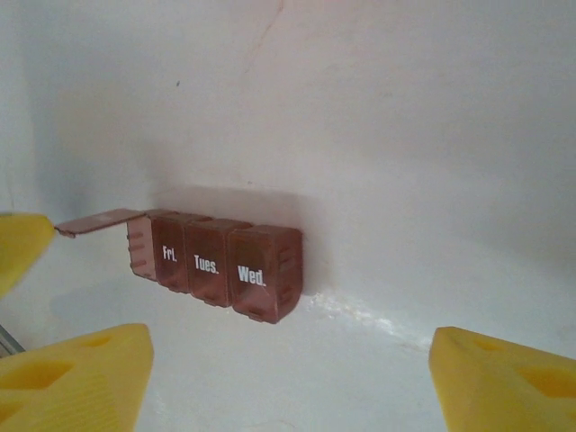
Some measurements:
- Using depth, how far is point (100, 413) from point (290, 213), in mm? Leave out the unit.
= 109
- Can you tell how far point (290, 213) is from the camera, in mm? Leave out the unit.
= 163
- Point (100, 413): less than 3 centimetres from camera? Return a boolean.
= False
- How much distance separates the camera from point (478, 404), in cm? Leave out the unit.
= 7.2
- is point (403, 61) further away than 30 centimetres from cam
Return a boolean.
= False
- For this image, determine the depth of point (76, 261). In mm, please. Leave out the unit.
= 309
